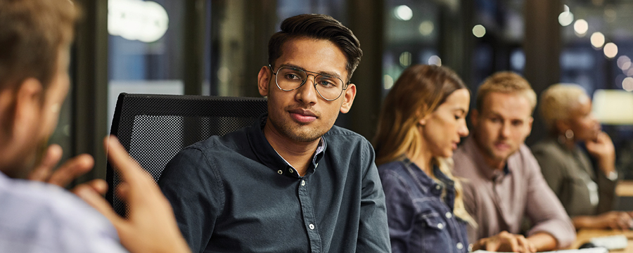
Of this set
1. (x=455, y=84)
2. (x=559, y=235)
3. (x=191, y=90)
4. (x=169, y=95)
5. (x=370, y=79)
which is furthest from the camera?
(x=370, y=79)

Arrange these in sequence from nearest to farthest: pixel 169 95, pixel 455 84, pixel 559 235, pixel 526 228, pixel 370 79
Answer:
pixel 169 95, pixel 455 84, pixel 559 235, pixel 526 228, pixel 370 79

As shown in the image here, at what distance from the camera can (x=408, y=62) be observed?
5.13 meters

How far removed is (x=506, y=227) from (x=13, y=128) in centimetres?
228

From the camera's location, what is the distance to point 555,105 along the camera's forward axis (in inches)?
127

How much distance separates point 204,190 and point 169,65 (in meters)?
2.65

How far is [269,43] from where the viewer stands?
4.73 ft

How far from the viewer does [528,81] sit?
440 centimetres

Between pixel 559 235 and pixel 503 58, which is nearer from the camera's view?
pixel 559 235

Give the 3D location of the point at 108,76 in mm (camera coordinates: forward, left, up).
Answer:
(2746, 1038, 248)

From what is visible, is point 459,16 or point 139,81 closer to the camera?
point 139,81

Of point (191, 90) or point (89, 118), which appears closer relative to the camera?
point (89, 118)

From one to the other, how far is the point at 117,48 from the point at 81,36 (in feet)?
1.71

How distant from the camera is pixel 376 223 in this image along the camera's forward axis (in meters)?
1.45

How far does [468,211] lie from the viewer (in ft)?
7.78

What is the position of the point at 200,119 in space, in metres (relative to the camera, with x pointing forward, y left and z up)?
(1.44, 0.30, 0.02)

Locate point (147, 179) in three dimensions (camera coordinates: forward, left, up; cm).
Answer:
(67, 21, -6)

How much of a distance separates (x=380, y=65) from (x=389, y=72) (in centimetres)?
23

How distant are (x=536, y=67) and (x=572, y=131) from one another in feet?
4.57

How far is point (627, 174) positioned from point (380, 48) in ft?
8.06

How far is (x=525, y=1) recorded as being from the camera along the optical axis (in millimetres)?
4523

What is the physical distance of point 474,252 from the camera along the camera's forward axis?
5.99 feet

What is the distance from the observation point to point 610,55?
16.0ft
